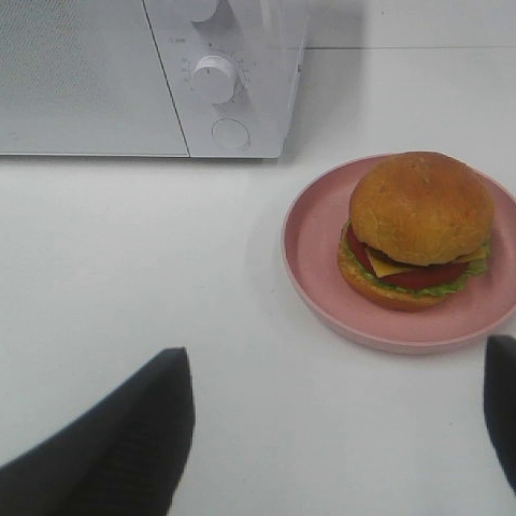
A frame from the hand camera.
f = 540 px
If a vertical line swept across the image from right to left, which would it hit last: the burger or the timer knob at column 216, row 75?
the timer knob
Tap the round button at column 230, row 133 on its side farthest from the burger. Does it scoot left or right as the camera sees it?
right
Would the part of the pink plate at column 470, row 314 be in the half of this photo touching the neighbouring image if the neighbour went on the right?
yes
